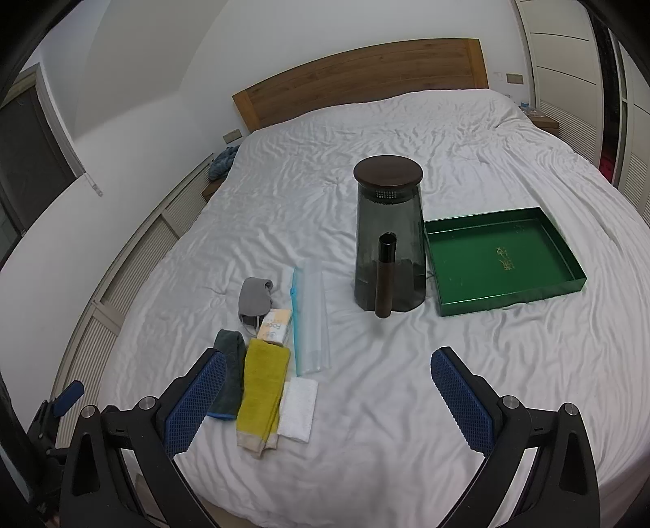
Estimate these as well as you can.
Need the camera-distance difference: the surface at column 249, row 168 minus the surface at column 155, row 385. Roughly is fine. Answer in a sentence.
Measured from the camera, the surface at column 249, row 168 sits behind the surface at column 155, row 385 by 80cm.

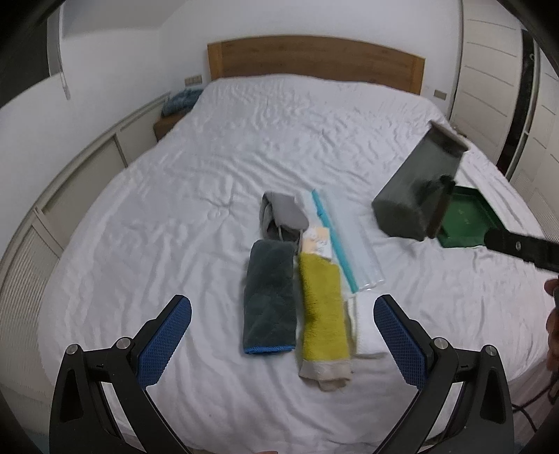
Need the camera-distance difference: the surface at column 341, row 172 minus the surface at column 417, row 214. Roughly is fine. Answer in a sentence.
Measured from the camera, the surface at column 341, row 172 sits behind the surface at column 417, row 214 by 19cm.

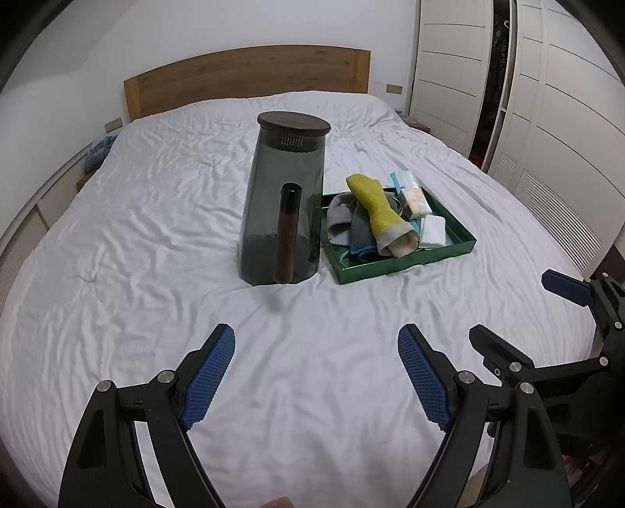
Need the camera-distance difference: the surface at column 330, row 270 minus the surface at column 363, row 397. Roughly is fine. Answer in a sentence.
Measured from the camera, the surface at column 330, row 270 sits behind the surface at column 363, row 397 by 13cm.

